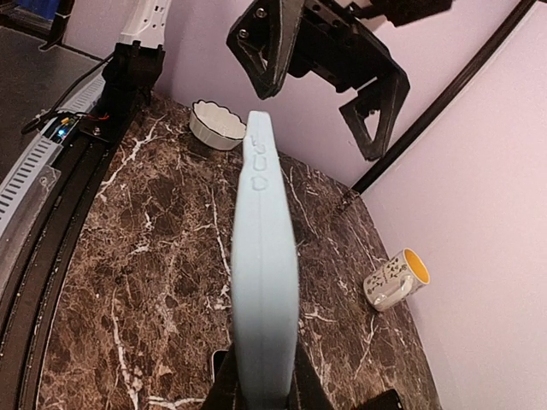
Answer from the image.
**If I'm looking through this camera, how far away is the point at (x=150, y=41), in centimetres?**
About 38.7 centimetres.

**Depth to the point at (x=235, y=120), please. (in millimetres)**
Somewhere near 659 millimetres.

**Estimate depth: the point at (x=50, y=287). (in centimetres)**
That's 24.3 centimetres.

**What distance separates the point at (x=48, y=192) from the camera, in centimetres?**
Looks like 30.5 centimetres.

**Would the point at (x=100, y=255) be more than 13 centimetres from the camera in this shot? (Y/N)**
Y

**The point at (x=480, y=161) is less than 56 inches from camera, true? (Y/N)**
Y

